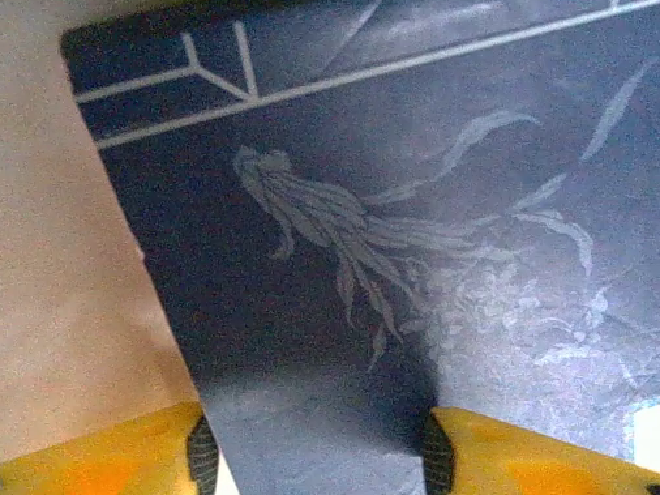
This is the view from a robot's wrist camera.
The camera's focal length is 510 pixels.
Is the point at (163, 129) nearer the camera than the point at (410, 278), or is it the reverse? The point at (163, 129).
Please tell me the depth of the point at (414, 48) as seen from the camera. 0.063 m.
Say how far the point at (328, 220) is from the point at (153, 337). 0.035 m.
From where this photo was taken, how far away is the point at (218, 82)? 0.061 m.
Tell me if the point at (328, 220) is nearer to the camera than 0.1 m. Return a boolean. True
